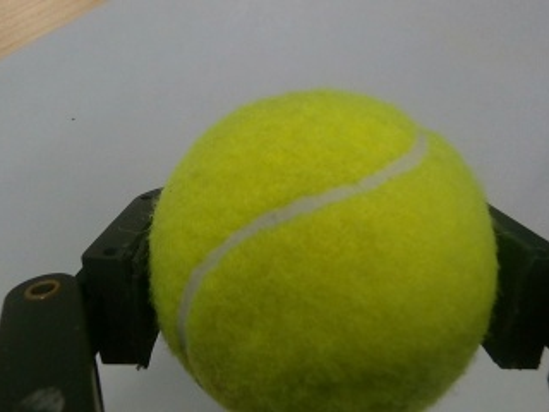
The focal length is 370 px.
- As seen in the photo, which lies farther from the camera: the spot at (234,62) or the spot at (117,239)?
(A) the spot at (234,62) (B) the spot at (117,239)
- A
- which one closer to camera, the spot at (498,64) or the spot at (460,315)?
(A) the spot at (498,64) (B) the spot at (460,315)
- B
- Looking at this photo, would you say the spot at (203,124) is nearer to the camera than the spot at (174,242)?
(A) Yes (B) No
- B
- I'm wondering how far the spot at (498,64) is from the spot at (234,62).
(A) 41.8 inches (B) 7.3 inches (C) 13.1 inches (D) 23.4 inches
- B
